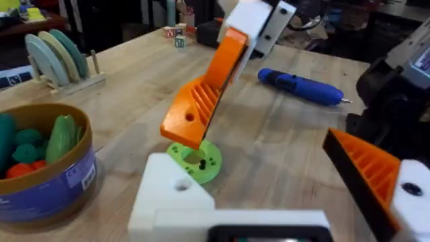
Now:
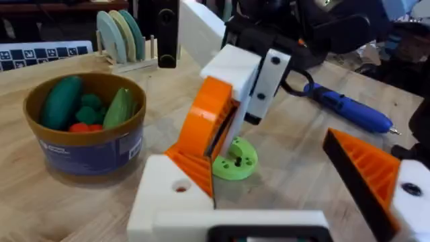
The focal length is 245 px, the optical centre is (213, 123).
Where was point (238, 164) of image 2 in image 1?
[203, 167]
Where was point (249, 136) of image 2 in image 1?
[211, 136]
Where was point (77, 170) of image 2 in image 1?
[25, 216]
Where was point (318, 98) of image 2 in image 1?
[273, 82]
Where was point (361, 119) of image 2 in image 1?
[314, 96]
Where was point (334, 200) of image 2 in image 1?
[301, 180]
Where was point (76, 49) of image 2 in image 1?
[18, 77]
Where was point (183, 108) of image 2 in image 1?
[140, 119]
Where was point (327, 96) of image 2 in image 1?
[280, 79]
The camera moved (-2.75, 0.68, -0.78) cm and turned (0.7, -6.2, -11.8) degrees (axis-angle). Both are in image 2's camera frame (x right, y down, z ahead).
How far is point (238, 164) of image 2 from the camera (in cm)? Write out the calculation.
Match in image 1: (203, 167)
Lens distortion: small
Corrected for the turn = (203, 167) rotated by (-0.7, 6.2, 11.8) degrees = (220, 170)
Shift in x = 220 - 238 = -18 px
Pixels from centre = 220 - 213 = 7 px
Depth = (focal length * move right - pixels from centre * move ahead) / shift = (245 * (-2.75) - 7 * (-0.78)) / (-18) = (-673.75 - (-5.46)) / (-18) = -668.29 / (-18) = 37.1 cm
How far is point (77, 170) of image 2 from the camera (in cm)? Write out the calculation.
Match in image 1: (25, 216)
Lens distortion: small
Corrected for the turn = (25, 216) rotated by (-0.7, 6.2, 11.8) degrees = (50, 177)
Shift in x = 50 - 77 = -27 px
Pixels from centre = 50 - 213 = -163 px
Depth = (focal length * move right - pixels from centre * move ahead) / shift = (245 * (-2.75) - (-163) * (-0.78)) / (-27) = (-673.75 - 127.14) / (-27) = -800.89 / (-27) = 29.7 cm
